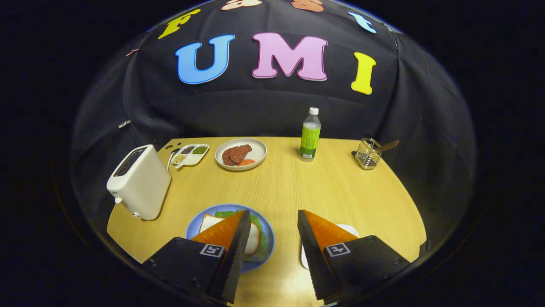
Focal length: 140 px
The depth at the wooden table near x=323, y=188 is 396 millimeters.
The Euclidean distance from the wooden table near x=323, y=188 to the blue plate near x=267, y=225 measures 214 millimeters.
Between the green bottle near x=310, y=136 and the blue plate near x=267, y=225, the one lying at greater depth is the green bottle.
In this image, the utensil near x=370, y=152 is behind the point at x=327, y=230 by roughly 340 millimeters.
Comparing the point at x=237, y=117 and the point at x=227, y=73, the more distant object is the point at x=237, y=117.
As far as I can tell, the point at x=162, y=138 is 702 millimeters from the camera.
The real-world distance between the green bottle near x=310, y=136 and the utensil near x=370, y=152 is approximately 246 millimeters.
The distance from the camera to the point at x=226, y=131 minus the distance to the point at x=345, y=154 comes out to 145 millimeters.
